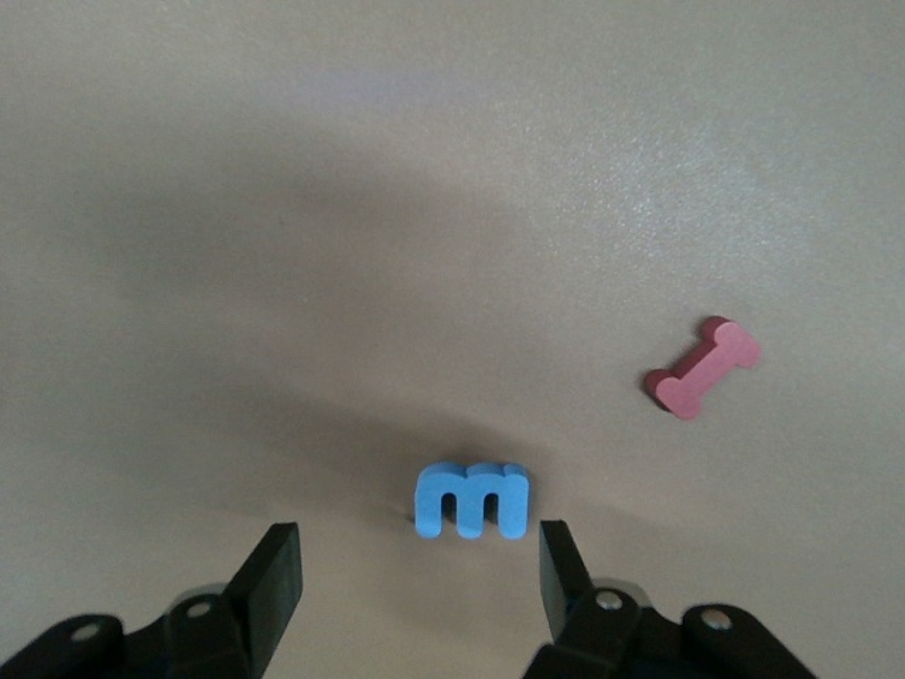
Input: Is the blue letter at pixel x=485, y=480 left or right of the gripper, and by how much?
1. right 2.1 centimetres
2. left 2.1 centimetres
Output: 1.
Input: how much further forward from the gripper tips to the blue letter at pixel x=485, y=480
In cm, please.
Output: 1.3 centimetres
Input: In this wrist-cam shot, should you move up or down to point straight at the blue letter at pixel x=485, y=480?
1. up
2. down
Output: 1.
